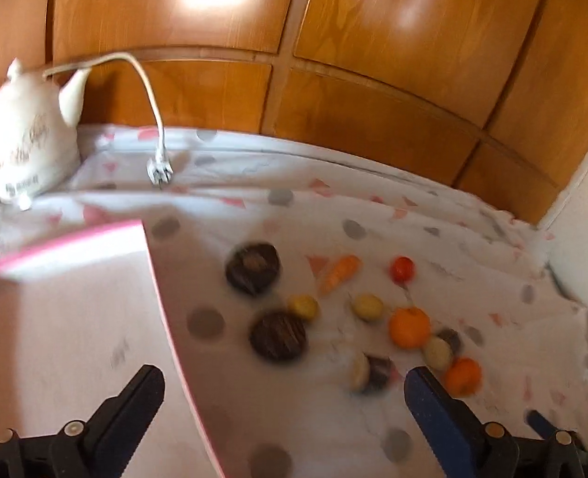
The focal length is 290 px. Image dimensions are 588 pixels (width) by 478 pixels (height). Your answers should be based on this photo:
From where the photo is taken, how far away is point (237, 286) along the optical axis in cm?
23.9

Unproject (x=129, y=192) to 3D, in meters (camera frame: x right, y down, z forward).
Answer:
(-0.184, -0.059, 0.285)

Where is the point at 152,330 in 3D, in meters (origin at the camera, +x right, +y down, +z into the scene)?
(-0.108, 0.067, 0.192)

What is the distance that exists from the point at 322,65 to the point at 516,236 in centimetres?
51.4

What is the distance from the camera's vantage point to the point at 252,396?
0.591 ft

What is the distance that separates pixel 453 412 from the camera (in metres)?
0.066

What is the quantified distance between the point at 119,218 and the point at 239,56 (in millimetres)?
276

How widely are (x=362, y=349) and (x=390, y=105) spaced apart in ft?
1.228

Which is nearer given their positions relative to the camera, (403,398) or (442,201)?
(403,398)

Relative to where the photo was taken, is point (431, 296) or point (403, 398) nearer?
point (403, 398)

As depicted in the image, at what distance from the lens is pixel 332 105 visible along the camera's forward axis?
1.346 feet

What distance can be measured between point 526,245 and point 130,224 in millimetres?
713

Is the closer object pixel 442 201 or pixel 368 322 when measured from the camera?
pixel 368 322

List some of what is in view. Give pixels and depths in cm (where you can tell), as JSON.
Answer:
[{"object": "oranges", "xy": [409, 328], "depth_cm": 23.4}, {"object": "white teapot-shaped kettle", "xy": [28, 140]}]

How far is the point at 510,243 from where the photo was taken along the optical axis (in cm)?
46.7

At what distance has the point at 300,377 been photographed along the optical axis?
200 mm

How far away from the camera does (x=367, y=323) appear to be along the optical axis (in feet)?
0.847

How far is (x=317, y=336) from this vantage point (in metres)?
0.234
